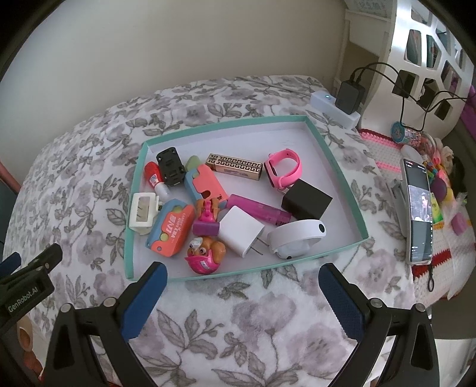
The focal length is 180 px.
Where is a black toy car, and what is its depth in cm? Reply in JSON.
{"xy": [170, 166], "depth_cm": 24.7}
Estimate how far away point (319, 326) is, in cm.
16.4
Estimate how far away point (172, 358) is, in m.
0.15
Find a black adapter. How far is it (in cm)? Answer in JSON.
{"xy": [348, 97], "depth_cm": 26.2}
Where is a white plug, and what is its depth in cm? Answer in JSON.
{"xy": [241, 230], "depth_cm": 19.4}
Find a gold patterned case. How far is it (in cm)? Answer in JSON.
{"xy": [234, 166], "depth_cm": 24.8}
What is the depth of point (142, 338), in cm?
16.3
